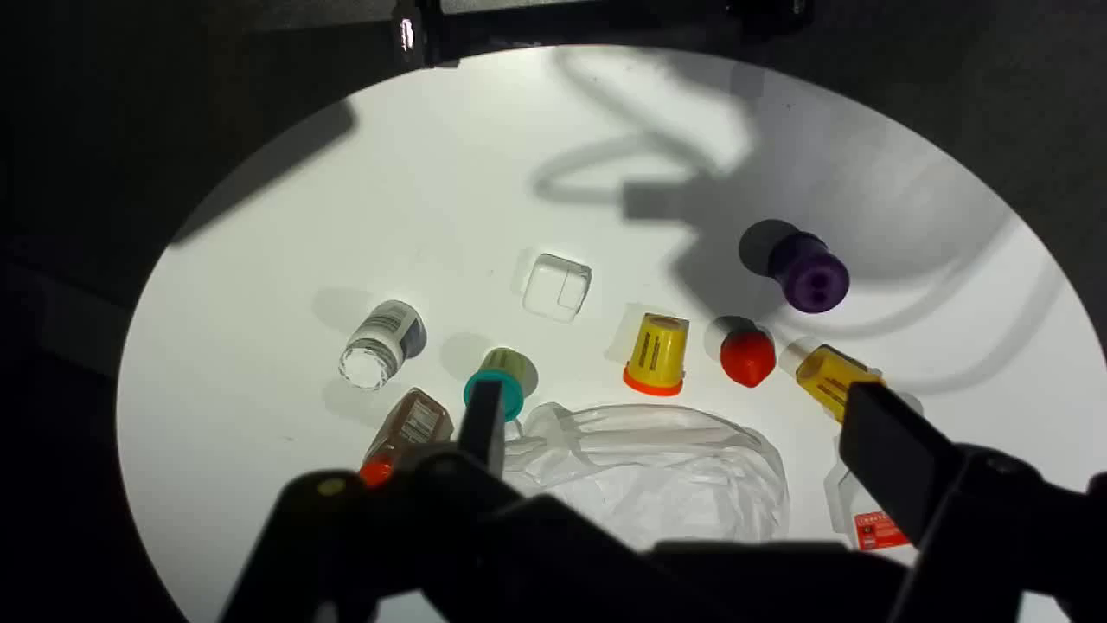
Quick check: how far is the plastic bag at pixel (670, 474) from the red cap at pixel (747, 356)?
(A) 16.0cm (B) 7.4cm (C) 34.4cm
(A) 16.0cm
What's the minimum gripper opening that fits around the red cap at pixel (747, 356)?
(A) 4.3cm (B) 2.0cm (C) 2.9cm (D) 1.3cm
(A) 4.3cm
